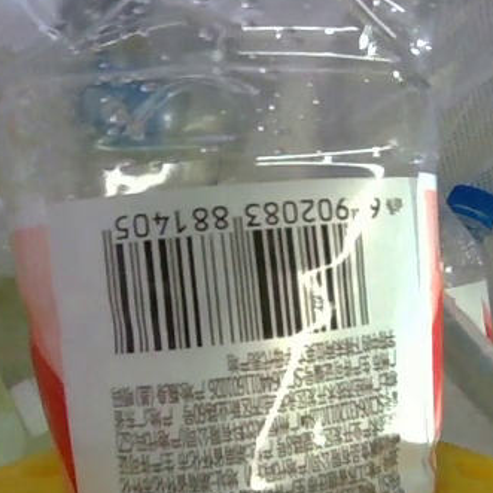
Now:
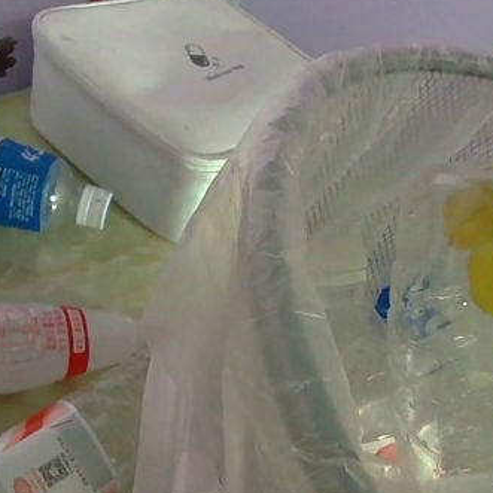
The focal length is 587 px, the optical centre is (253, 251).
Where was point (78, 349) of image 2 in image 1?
hidden
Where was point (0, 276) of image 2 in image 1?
hidden
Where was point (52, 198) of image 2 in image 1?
[167, 117]
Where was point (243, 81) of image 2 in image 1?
hidden
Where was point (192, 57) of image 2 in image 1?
out of view
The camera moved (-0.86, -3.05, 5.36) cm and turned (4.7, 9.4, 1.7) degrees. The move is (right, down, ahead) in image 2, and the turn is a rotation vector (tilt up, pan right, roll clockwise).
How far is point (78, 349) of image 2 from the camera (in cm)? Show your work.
Same point in image 1: hidden, so can't triangulate
Depth ≈ 35.8 cm
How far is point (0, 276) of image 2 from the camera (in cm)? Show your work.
Same point in image 1: hidden, so can't triangulate
Depth ≈ 42.0 cm
